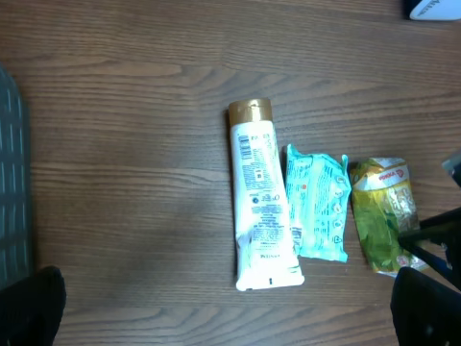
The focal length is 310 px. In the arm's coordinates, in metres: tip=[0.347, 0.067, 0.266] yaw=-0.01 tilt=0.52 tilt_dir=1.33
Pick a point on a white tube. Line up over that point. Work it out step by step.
White tube: at (267, 262)
Where the gripper would land: (191, 214)
Gap right in the picture: about 0.083 m
Gap up in the picture: about -0.050 m
Picture right, in the arm's axes = (cos(yaw), sin(yaw)) = (cos(-0.01), sin(-0.01)) = (1.000, -0.010)
Picture up, in the arm's axes = (-sin(yaw), cos(yaw)) = (0.010, 1.000)
Move = gap right * picture right + gap up * picture up = 0.083 * (1.000, -0.010) + (-0.050) * (0.010, 1.000) = (0.083, -0.051) m
Target = tip + move = (0.347, 0.067) + (0.083, -0.051) = (0.430, 0.016) m
Distance to move = sqrt(0.083^2 + (-0.051)^2) = 0.097 m
Lined up to begin with (within 0.02 m)? 0.097 >= 0.02, so no
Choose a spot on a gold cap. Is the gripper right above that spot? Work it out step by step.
Gold cap: at (248, 111)
Where the gripper would land: (191, 214)
Gap right in the picture: about 0.057 m
Gap up in the picture: about 0.113 m
Picture right, in the arm's axes = (cos(yaw), sin(yaw)) = (cos(-0.01), sin(-0.01)) = (1.000, -0.010)
Picture up, in the arm's axes = (-sin(yaw), cos(yaw)) = (0.010, 1.000)
Move = gap right * picture right + gap up * picture up = 0.057 * (1.000, -0.010) + 0.113 * (0.010, 1.000) = (0.058, 0.112) m
Target = tip + move = (0.347, 0.067) + (0.058, 0.112) = (0.405, 0.179) m
Distance to move = sqrt(0.058^2 + 0.112^2) = 0.126 m
Lined up (within 0.02 m)? 0.126 >= 0.02, so no
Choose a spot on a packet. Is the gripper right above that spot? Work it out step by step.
Packet: at (316, 176)
Where the gripper would land: (191, 214)
Gap right in the picture: about 0.141 m
Gap up in the picture: about 0.045 m
Picture right, in the arm's axes = (cos(yaw), sin(yaw)) = (cos(-0.01), sin(-0.01)) = (1.000, -0.010)
Picture up, in the arm's axes = (-sin(yaw), cos(yaw)) = (0.010, 1.000)
Move = gap right * picture right + gap up * picture up = 0.141 * (1.000, -0.010) + 0.045 * (0.010, 1.000) = (0.141, 0.044) m
Target = tip + move = (0.347, 0.067) + (0.141, 0.044) = (0.488, 0.111) m
Distance to move = sqrt(0.141^2 + 0.044^2) = 0.148 m
Lined up (within 0.02 m)? 0.148 >= 0.02, so no
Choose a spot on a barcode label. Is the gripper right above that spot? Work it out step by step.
Barcode label: at (244, 139)
Where the gripper would land: (191, 214)
Gap right in the picture: about 0.053 m
Gap up in the picture: about 0.082 m
Picture right, in the arm's axes = (cos(yaw), sin(yaw)) = (cos(-0.01), sin(-0.01)) = (1.000, -0.010)
Picture up, in the arm's axes = (-sin(yaw), cos(yaw)) = (0.010, 1.000)
Move = gap right * picture right + gap up * picture up = 0.053 * (1.000, -0.010) + 0.082 * (0.010, 1.000) = (0.054, 0.081) m
Target = tip + move = (0.347, 0.067) + (0.054, 0.081) = (0.401, 0.148) m
Distance to move = sqrt(0.054^2 + 0.081^2) = 0.097 m
Lined up (within 0.02 m)? 0.097 >= 0.02, so no
